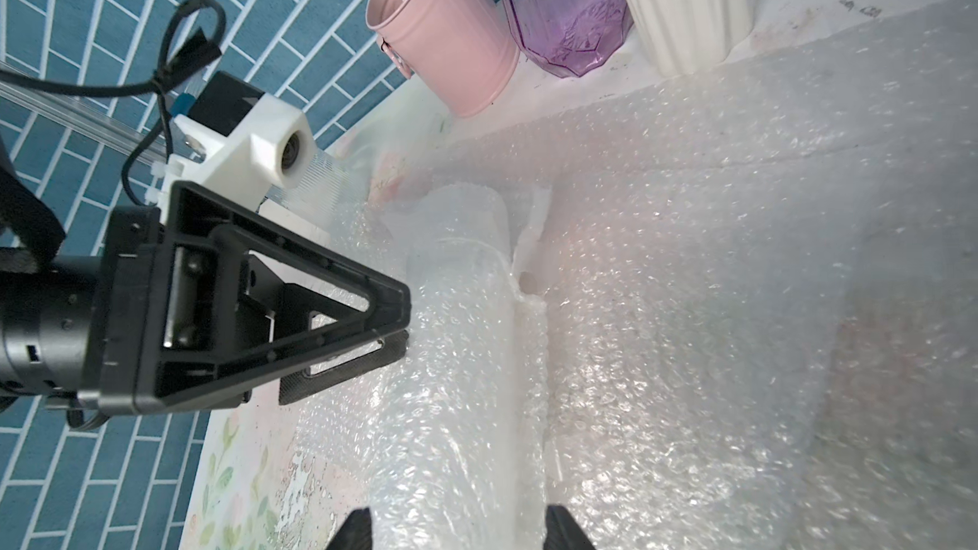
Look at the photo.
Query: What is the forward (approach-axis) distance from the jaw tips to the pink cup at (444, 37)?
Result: About 12.7 in, forward only.
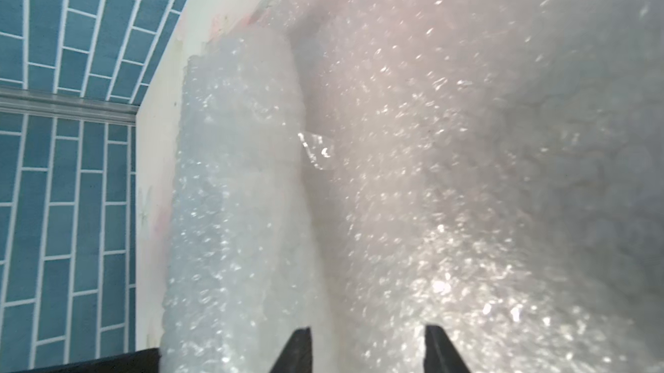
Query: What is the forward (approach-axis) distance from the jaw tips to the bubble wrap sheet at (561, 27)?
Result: About 2.6 in, forward only.
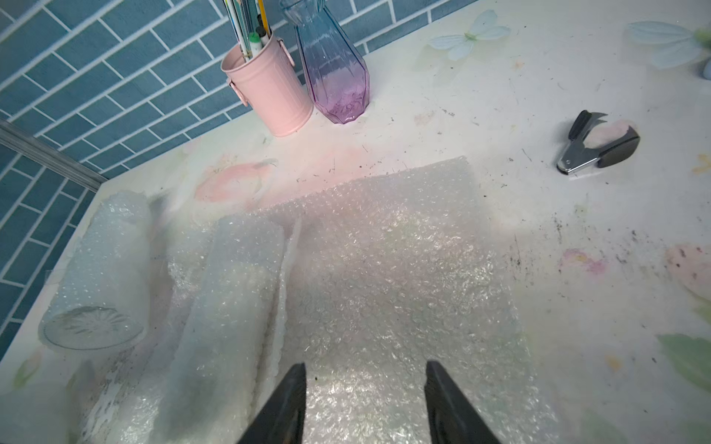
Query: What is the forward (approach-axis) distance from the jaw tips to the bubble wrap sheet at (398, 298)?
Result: About 4.9 in, forward only.
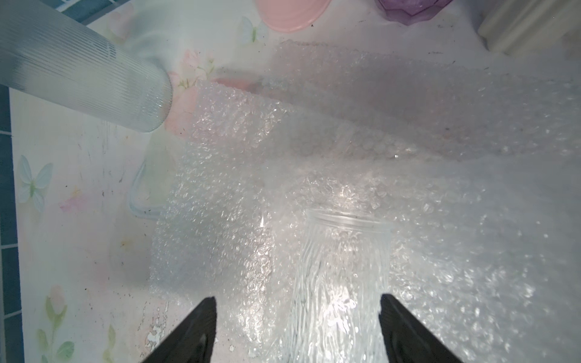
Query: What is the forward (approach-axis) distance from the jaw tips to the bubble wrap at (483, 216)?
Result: About 3.2 in, forward only.
